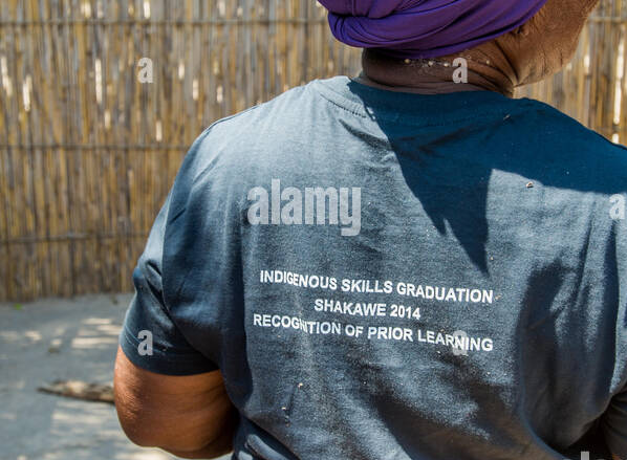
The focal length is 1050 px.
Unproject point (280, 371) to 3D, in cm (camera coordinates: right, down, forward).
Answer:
(-4, 17, 124)

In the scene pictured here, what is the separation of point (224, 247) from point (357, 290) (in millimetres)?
175

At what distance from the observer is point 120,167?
5.86 metres

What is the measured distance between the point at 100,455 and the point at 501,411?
11.2 ft

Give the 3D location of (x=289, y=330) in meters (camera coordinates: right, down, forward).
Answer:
(-0.03, 0.12, 1.22)

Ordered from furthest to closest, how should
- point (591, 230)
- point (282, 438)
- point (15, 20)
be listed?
point (15, 20) > point (282, 438) > point (591, 230)

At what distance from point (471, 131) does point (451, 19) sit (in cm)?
12

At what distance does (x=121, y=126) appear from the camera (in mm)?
5804

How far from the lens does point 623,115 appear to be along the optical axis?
6023 millimetres

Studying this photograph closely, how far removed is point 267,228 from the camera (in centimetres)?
122

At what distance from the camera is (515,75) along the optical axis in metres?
1.27

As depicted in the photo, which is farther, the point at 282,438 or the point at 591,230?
the point at 282,438

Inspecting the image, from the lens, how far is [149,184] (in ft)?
19.4

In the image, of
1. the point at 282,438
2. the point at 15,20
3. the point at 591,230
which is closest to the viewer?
the point at 591,230

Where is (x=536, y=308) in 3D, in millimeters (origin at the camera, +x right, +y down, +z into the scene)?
(235, 83, 1112)

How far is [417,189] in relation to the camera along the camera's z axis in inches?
45.2

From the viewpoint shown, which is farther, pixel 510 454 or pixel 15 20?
pixel 15 20

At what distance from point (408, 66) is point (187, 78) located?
467cm

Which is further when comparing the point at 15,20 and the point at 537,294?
the point at 15,20

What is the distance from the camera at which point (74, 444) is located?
4376 mm

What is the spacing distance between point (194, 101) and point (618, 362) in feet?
16.1

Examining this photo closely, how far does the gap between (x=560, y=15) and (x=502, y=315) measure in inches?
15.1

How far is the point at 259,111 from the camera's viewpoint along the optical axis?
1.31 meters
